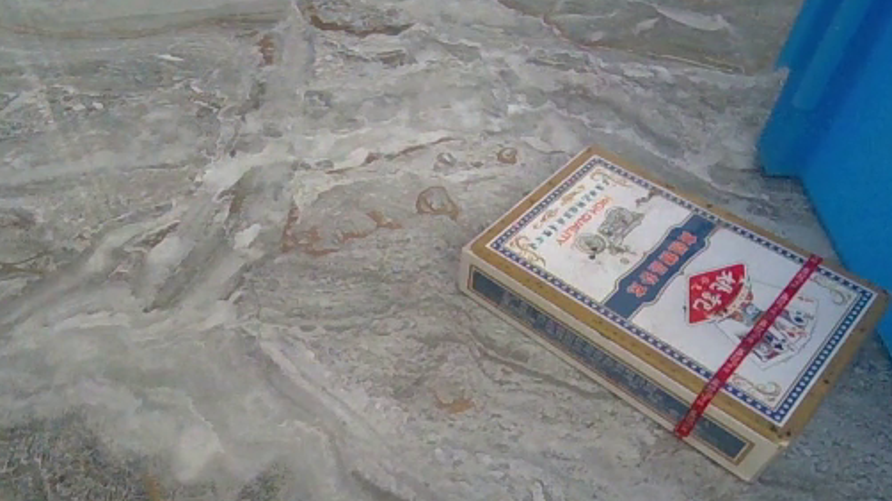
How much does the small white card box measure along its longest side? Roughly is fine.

9 centimetres

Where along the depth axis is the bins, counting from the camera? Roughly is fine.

18 centimetres

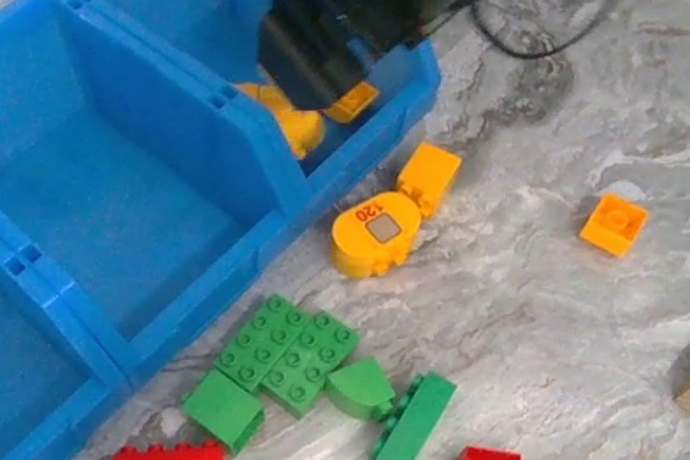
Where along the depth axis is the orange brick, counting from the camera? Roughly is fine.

48 centimetres

